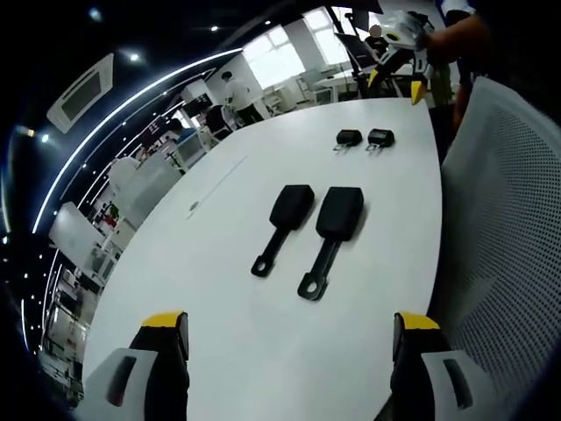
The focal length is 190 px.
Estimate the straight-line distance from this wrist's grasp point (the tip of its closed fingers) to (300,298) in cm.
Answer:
9.0

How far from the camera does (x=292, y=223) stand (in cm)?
26.4

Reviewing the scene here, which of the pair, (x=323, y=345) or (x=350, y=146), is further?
(x=350, y=146)

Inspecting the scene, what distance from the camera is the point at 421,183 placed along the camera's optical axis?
222mm

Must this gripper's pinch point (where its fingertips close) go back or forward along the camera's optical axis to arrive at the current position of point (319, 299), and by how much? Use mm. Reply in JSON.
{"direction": "forward", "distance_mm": 75}

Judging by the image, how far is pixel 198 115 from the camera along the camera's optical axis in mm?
3212

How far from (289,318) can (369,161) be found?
287mm

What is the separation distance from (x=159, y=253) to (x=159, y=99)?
592.8 cm

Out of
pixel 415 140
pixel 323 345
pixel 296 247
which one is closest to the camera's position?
pixel 323 345

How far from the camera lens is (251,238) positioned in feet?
1.000

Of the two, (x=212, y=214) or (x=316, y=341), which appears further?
(x=212, y=214)

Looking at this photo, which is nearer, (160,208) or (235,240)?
(235,240)

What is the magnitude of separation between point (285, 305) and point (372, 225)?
0.477 ft

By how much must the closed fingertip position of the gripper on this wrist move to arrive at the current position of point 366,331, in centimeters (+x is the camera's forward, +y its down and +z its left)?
(2.9, 4.6, -7.1)

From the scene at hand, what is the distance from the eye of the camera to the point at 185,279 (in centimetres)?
31.3

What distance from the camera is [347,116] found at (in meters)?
0.493

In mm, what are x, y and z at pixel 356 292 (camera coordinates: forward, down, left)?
(177, 73, -71)

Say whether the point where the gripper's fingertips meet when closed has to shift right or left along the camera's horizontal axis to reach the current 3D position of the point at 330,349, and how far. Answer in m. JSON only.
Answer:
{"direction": "right", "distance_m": 0.038}

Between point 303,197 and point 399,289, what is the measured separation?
0.601 feet

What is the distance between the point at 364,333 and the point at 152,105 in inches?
249.67

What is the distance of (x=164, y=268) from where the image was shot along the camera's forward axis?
375 mm

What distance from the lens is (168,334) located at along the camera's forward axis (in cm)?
6.3

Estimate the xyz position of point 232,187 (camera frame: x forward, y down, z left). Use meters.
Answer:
(0.471, -0.096, 0.149)

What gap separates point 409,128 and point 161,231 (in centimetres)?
79.9

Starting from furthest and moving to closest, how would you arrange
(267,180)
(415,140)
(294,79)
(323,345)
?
(294,79) > (267,180) > (415,140) > (323,345)

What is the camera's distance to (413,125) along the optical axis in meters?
0.324

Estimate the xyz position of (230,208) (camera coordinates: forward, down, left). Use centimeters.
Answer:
(40.0, -3.3, 12.9)
